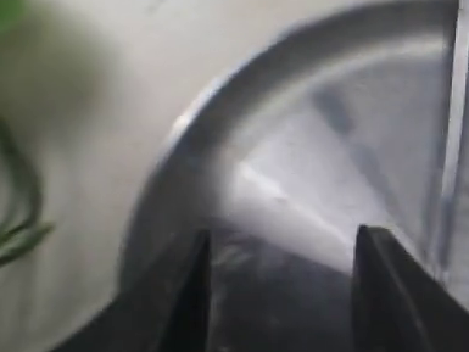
Operator: To centre the spoon handle at pixel 454,129 in the next shot, should the wrist yaw left or right?
Robot: right
Operator: Would the spoon handle at pixel 454,129 survive a crop that discards the right half of the image?
Robot: no
